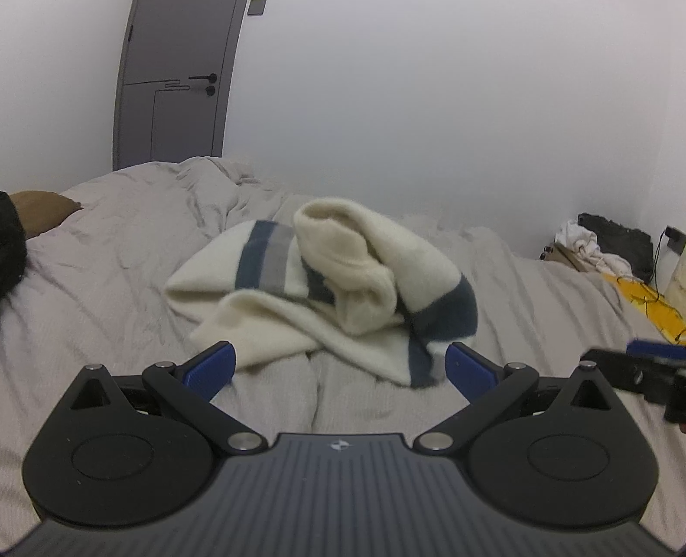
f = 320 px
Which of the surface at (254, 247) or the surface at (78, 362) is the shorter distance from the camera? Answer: The surface at (78, 362)
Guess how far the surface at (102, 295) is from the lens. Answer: 404 millimetres
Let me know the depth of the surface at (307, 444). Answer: 62 millimetres
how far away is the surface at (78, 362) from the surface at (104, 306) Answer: 114 millimetres
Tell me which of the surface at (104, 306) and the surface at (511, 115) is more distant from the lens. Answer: The surface at (511, 115)
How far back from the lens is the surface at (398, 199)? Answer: 1450 millimetres
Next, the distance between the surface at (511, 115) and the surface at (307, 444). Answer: 1477 millimetres
